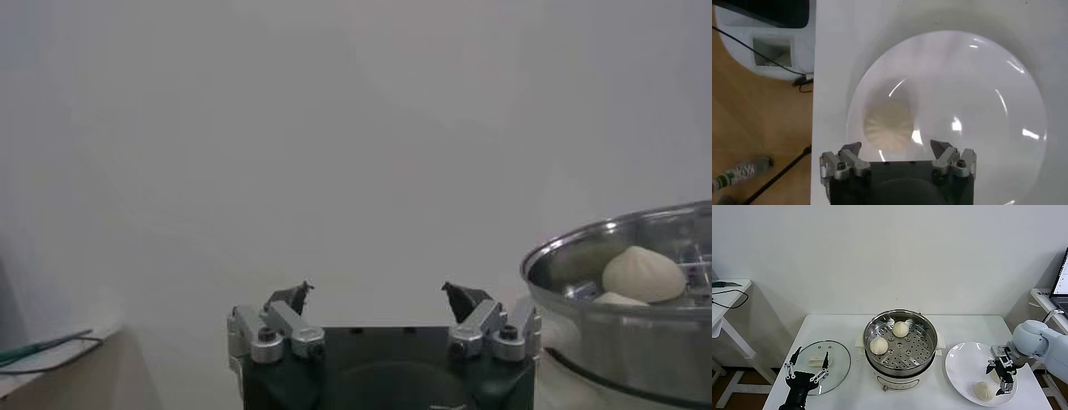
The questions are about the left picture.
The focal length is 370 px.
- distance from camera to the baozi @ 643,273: 0.397 metres
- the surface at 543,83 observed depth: 0.636 metres
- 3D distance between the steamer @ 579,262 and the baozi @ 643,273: 0.065 metres
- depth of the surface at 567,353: 0.323 metres
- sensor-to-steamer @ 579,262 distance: 0.449 metres
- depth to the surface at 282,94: 0.628 metres
